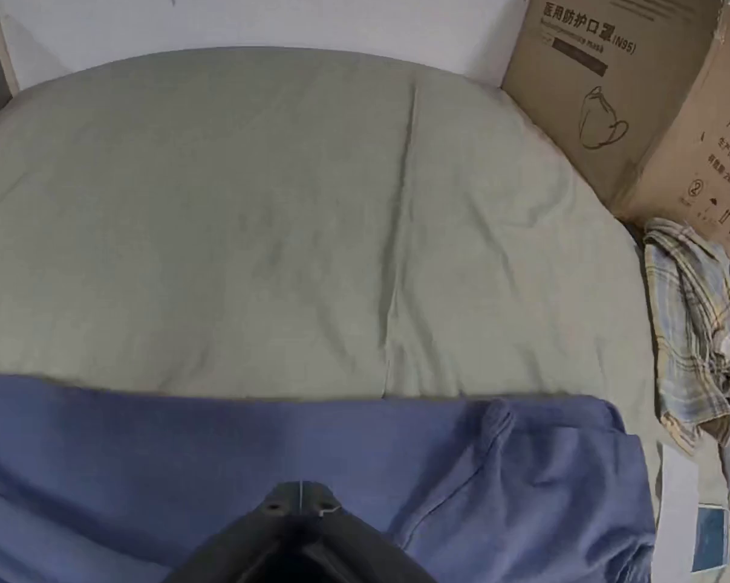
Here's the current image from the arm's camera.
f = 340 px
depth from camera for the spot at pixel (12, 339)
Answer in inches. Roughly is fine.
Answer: 7 inches
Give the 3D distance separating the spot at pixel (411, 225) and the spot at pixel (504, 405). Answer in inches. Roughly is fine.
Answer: 7 inches
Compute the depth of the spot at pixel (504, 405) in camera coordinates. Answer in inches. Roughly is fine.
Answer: 9 inches
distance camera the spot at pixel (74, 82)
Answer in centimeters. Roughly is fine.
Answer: 56 centimeters
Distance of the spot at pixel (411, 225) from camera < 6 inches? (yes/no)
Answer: no
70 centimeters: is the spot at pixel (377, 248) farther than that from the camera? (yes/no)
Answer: no
